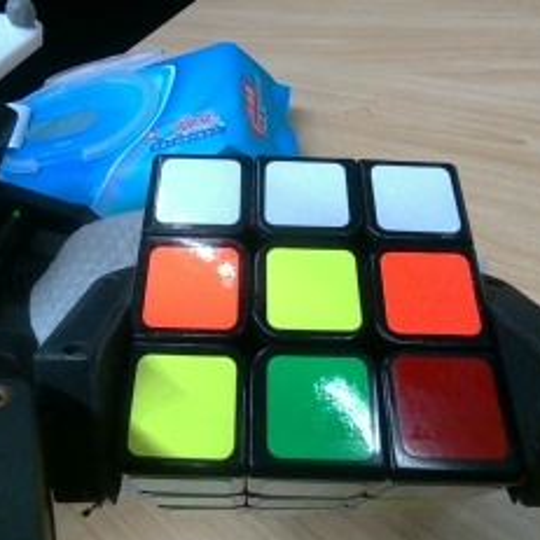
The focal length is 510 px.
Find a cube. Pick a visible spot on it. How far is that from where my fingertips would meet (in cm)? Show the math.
Where the fingertips would meet: pixel (284, 309), depth: about 11.2 cm
Cube: pixel (309, 314), depth: about 8.3 cm
Ahead = object depth - fingertip depth = 8.3 - 11.2 = -2.9 cm
Right of the fingertips: about 0.2 cm
Down from the fingertips: about -0.1 cm
Total distance = sqrt(ahead^2 + right^2 + down^2) = sqrt((-2.9)^2 + 0.2^2 + (-0.1)^2) = 2.9 cm
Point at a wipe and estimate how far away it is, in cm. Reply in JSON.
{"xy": [71, 274], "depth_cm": 14.2}
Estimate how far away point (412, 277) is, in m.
0.087
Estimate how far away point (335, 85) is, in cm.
36.0
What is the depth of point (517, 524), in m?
0.160
